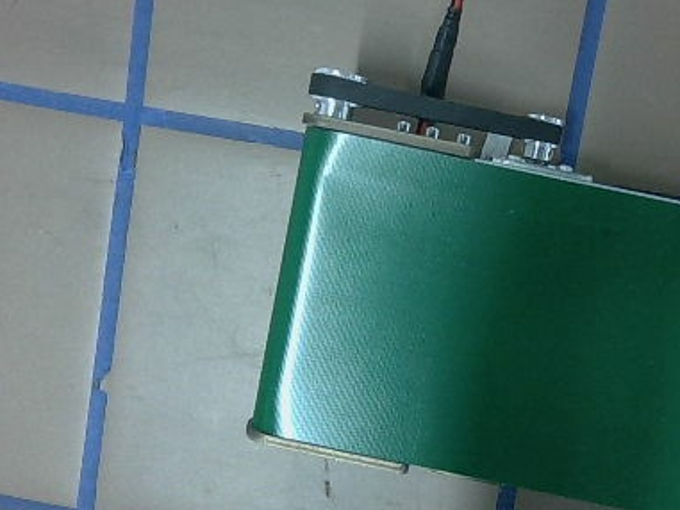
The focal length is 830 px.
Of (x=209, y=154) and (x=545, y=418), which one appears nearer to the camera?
(x=545, y=418)

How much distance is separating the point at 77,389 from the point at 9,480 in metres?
0.070

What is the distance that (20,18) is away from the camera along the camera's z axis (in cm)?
46.8

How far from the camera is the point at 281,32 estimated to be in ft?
1.470

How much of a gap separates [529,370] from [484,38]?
0.177m

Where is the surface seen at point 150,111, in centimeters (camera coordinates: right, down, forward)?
(-10.2, -7.8, 46.4)

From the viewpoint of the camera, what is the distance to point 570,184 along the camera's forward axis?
1.210ft

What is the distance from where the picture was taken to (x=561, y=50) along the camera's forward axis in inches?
16.84

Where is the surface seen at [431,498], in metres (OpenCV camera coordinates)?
(0.052, 0.140, 0.471)

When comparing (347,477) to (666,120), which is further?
(347,477)

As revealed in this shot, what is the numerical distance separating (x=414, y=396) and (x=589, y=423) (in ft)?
0.273

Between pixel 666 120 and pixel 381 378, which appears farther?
pixel 666 120

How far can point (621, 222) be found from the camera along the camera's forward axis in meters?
0.368

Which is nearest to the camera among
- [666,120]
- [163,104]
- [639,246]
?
[639,246]

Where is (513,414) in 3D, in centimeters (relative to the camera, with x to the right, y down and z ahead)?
(8.1, 7.5, 38.3)

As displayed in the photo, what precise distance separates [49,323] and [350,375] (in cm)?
19.6

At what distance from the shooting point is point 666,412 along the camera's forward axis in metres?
0.374

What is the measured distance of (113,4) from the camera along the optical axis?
45.9 centimetres

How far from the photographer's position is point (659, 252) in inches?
14.45

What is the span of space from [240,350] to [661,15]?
11.50 inches

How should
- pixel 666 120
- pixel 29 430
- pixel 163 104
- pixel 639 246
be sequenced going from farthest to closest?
pixel 29 430
pixel 163 104
pixel 666 120
pixel 639 246

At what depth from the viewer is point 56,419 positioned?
0.496 meters

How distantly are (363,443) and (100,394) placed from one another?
17.6 centimetres
